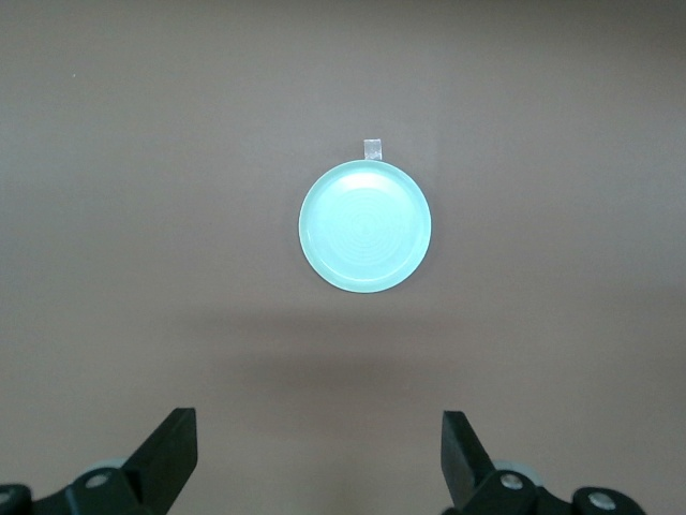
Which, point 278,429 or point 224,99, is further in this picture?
point 278,429

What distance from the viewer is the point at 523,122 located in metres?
0.586

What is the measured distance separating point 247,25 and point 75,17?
233 millimetres

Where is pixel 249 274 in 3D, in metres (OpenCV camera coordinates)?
(-0.140, 0.017, 0.601)

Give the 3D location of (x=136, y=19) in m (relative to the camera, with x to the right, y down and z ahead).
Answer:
(-0.287, -0.332, 0.564)

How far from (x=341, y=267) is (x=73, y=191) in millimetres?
396

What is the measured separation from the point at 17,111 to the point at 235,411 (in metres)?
0.524

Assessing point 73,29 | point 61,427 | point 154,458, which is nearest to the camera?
point 154,458

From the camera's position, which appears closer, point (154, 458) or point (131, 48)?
point (154, 458)

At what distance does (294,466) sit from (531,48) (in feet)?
2.292

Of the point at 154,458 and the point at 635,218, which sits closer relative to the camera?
the point at 154,458

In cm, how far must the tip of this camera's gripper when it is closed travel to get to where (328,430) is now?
50.0

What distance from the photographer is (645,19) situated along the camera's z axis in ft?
1.885

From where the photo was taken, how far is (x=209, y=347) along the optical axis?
610mm

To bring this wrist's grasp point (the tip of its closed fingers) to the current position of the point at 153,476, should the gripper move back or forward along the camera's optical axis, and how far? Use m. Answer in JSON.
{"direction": "back", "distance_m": 0.046}

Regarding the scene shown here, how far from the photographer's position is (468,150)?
0.589 meters

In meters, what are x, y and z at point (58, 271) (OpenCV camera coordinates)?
(-0.417, 0.014, 0.596)

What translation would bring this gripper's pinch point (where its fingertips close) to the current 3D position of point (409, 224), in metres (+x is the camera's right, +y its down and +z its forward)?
(0.101, -0.116, 0.431)

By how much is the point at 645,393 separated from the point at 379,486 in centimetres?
43.0

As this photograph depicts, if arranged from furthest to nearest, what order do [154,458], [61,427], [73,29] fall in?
[61,427]
[73,29]
[154,458]

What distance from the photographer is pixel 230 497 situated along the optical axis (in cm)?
63.4

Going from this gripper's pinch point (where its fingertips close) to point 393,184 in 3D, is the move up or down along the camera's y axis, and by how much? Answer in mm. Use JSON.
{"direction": "up", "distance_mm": 173}

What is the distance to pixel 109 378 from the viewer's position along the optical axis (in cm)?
61.2

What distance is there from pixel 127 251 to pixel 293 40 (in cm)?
37.9

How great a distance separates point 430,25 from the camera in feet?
1.873

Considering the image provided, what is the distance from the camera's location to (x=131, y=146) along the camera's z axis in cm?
58.0

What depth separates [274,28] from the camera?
56.8 cm
